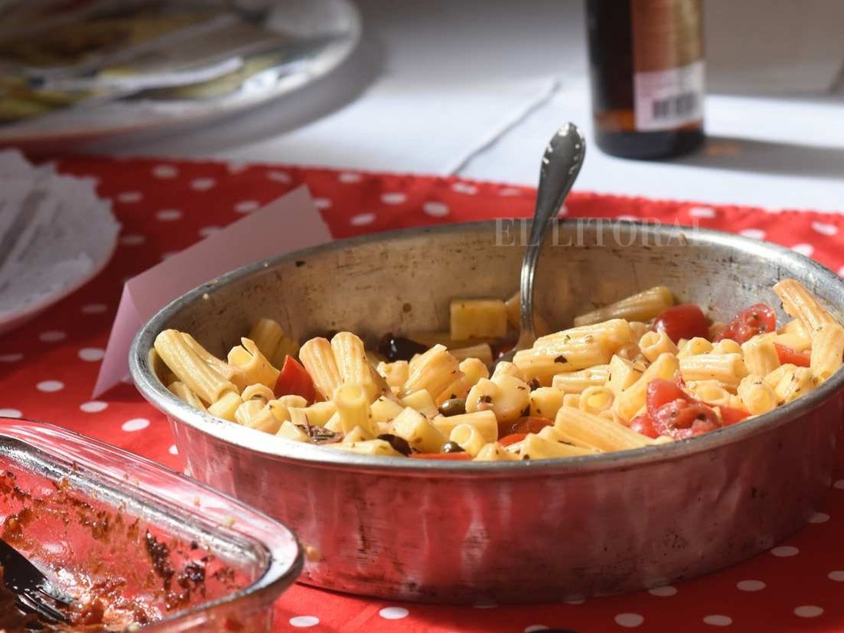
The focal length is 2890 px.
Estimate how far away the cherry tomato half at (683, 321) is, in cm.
127.8
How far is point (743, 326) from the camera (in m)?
1.266
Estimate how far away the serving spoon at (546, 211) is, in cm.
130.7
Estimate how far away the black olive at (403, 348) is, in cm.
128.7
